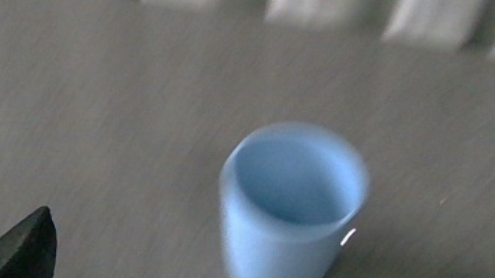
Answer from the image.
Input: which way to nudge the arm for the blue cup located at <296, 180>, left or right
Output: right
Input: Along the line the hand is pointing, how far ahead of the fingertips does the blue cup located at <296, 180> lie, in millimeters?
Output: 212 millimeters
